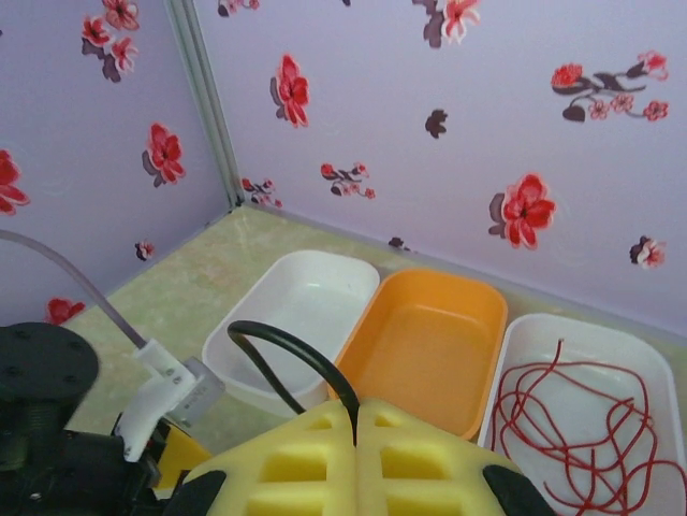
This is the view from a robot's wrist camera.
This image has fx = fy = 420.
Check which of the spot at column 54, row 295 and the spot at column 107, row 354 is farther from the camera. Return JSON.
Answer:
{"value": "spot at column 54, row 295"}
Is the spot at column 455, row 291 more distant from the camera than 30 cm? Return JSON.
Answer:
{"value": true}
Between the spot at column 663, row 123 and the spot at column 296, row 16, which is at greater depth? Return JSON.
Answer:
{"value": "spot at column 296, row 16"}
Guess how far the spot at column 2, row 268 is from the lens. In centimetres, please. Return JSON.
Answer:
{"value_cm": 62.5}
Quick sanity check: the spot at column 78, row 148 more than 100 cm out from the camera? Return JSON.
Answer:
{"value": false}
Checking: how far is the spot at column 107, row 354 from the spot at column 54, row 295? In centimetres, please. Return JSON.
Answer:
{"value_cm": 19.8}
